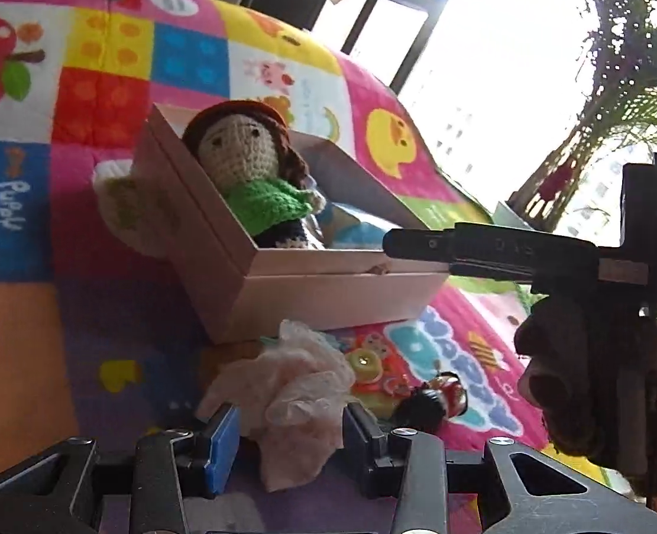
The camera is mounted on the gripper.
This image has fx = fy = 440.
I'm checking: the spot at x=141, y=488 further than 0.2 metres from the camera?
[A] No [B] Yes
A
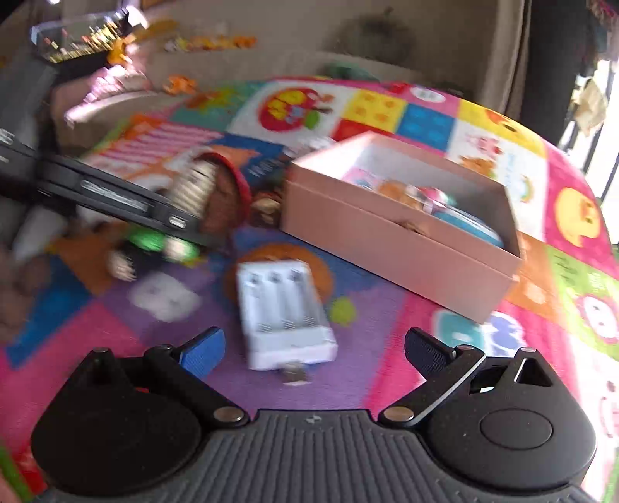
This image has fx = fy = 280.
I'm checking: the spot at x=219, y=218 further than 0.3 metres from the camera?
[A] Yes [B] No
B
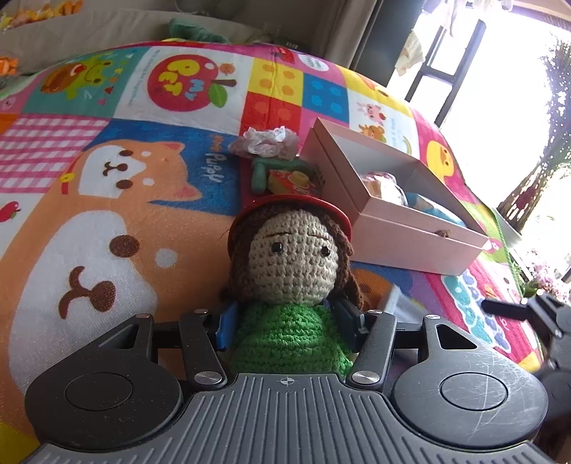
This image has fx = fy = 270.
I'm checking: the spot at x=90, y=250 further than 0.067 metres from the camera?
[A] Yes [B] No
A
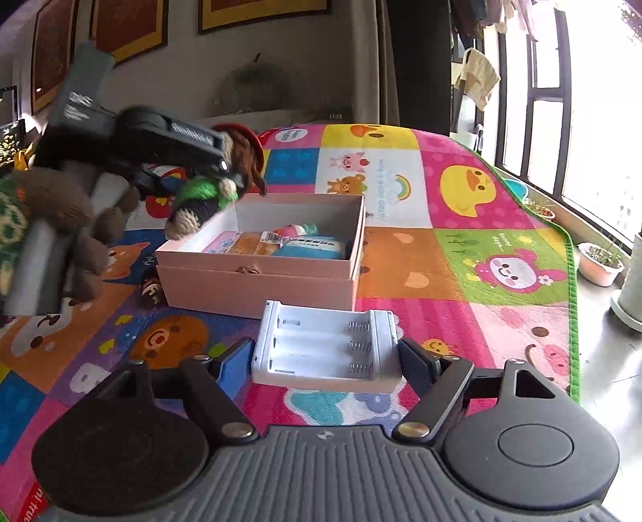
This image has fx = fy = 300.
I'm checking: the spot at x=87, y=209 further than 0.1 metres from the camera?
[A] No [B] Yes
B
